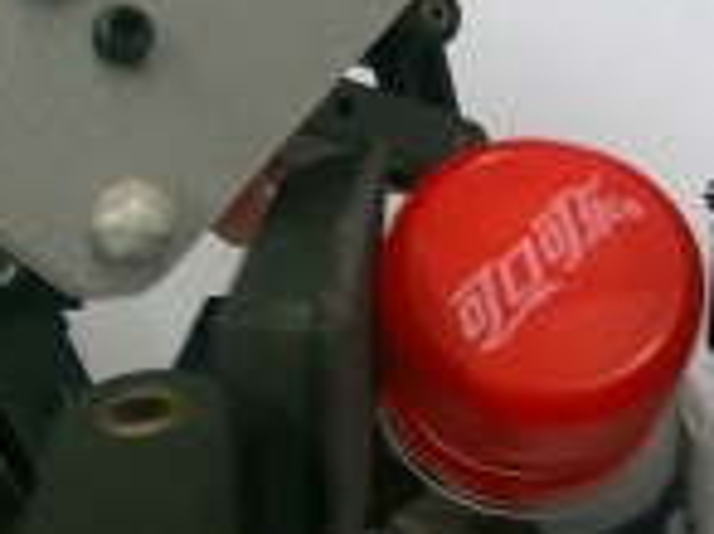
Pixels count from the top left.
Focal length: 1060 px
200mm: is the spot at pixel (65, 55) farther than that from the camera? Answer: no
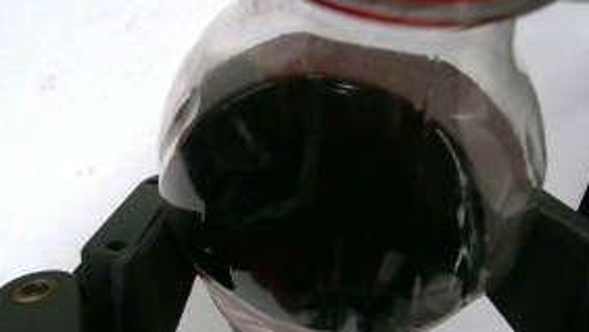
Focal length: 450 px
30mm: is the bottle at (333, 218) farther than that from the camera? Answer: yes
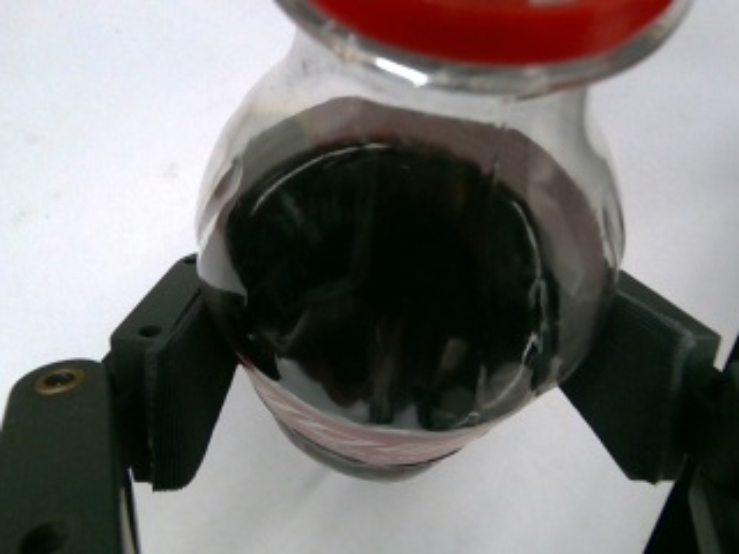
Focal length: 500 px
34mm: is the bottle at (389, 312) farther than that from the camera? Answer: yes
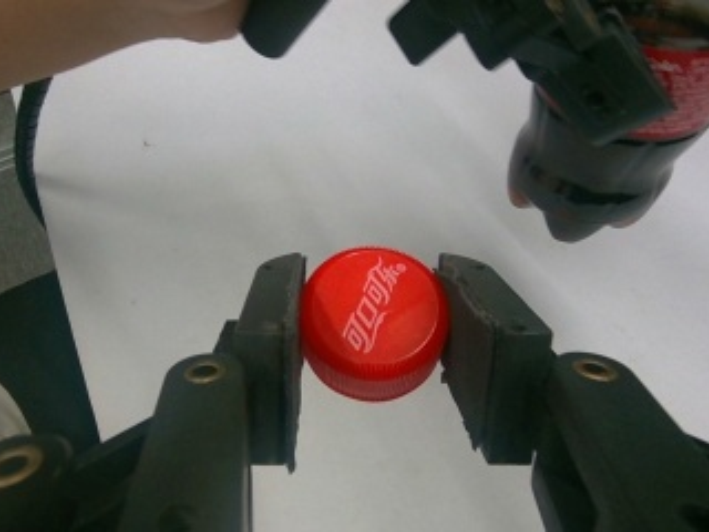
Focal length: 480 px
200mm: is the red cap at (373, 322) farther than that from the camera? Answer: no
